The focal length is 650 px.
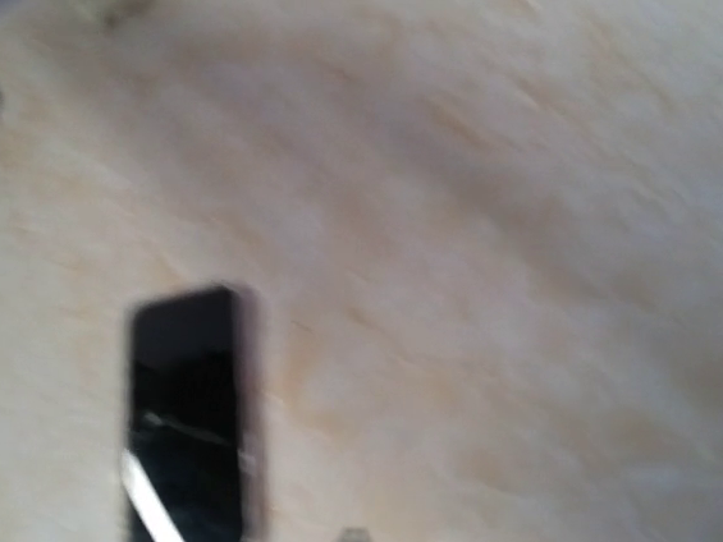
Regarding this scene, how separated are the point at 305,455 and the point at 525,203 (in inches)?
7.07

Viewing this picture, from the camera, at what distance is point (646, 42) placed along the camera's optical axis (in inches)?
15.29

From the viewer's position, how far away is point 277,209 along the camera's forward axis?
0.395 meters

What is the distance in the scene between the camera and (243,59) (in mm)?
469

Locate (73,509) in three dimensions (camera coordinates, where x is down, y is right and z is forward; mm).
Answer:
(134, -160, 333)

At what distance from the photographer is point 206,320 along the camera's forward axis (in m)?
0.360

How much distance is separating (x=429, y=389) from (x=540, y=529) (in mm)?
86

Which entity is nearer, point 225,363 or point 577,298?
point 577,298

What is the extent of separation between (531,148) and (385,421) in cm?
17.8

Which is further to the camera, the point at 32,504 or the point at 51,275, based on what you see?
the point at 51,275

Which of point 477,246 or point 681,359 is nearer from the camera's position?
point 681,359

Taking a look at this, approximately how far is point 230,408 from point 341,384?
5.9 centimetres

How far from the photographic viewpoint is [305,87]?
439mm

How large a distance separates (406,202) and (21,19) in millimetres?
486

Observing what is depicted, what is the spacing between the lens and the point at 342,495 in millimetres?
306

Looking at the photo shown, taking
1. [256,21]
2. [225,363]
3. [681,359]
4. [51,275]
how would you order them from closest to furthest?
[681,359], [225,363], [51,275], [256,21]

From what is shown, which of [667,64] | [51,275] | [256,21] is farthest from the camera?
[256,21]

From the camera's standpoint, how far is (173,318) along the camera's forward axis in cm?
36.6

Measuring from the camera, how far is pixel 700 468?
271 mm

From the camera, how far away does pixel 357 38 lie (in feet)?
1.474

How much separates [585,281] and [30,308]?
348 millimetres

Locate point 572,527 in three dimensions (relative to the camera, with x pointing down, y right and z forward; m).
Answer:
(0.114, 0.095, 0.274)

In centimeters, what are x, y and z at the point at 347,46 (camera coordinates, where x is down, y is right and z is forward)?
(-15.9, -0.9, 44.8)
